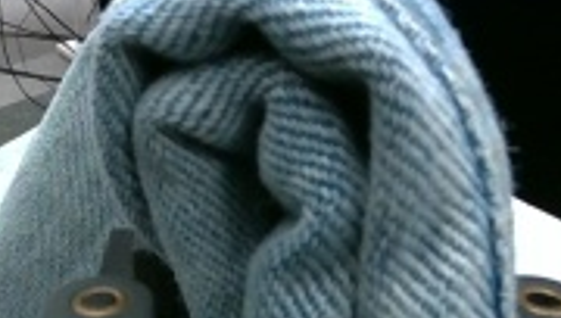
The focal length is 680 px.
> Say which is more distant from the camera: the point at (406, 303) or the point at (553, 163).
The point at (553, 163).
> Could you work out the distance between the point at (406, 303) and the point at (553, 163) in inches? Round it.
Around 47 in.
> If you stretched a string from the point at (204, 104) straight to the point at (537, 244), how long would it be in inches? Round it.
Around 22 in.
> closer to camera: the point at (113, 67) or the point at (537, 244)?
The point at (113, 67).
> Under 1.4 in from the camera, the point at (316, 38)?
No.
